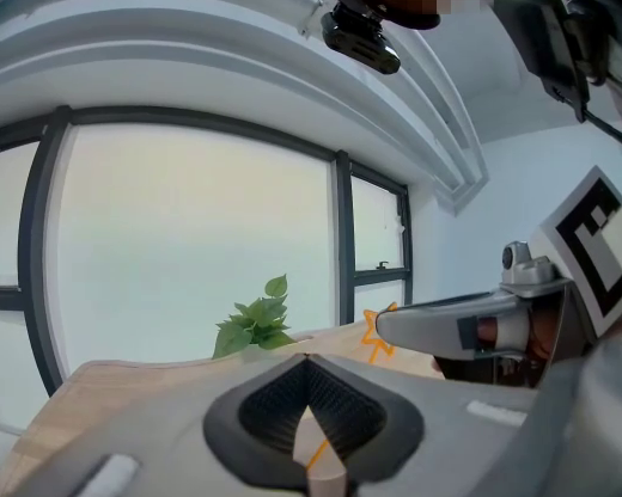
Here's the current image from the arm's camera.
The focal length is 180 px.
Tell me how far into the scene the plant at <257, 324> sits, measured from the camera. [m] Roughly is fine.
0.34m.
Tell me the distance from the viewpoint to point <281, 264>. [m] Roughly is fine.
0.97m.
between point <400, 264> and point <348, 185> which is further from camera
Point <400, 264>.
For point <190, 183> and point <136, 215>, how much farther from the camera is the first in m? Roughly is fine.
0.14m.
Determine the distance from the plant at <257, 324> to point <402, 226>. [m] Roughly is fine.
1.66m.
